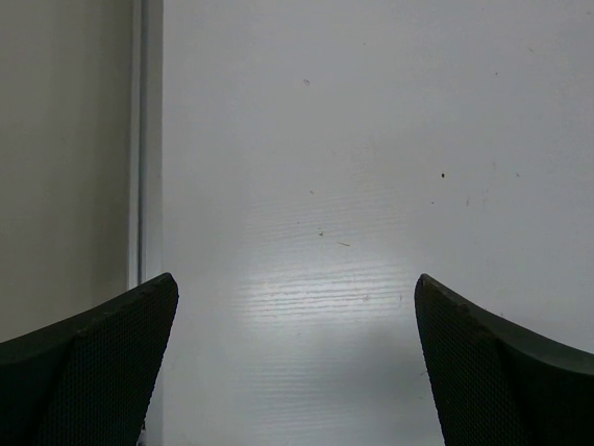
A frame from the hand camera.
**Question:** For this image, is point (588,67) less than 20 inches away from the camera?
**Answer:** Yep

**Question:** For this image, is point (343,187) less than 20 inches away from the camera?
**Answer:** Yep

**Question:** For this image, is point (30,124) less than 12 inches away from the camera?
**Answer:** Nope

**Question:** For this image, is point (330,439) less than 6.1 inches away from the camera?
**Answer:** Nope

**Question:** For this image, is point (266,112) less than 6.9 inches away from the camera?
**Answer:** Nope

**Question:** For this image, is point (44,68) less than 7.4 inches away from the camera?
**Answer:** Nope

